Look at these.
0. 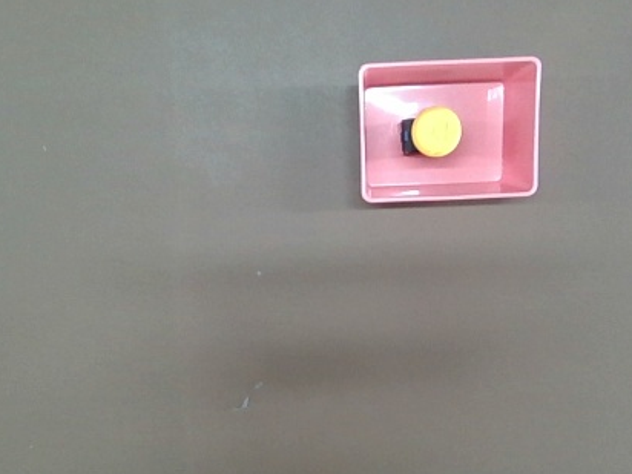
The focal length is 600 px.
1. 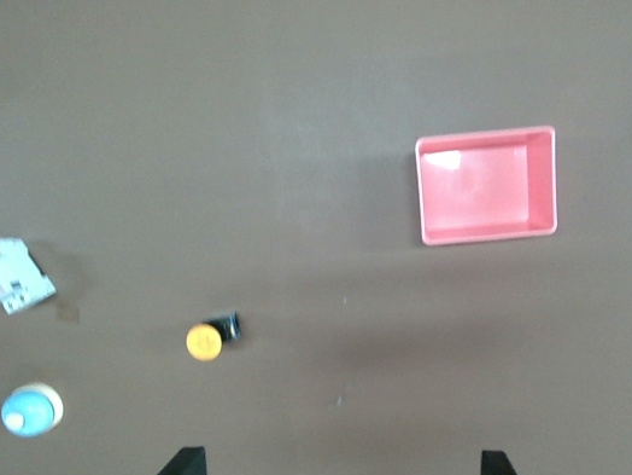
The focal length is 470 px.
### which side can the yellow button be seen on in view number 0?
right

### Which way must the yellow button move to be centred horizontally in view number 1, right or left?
right

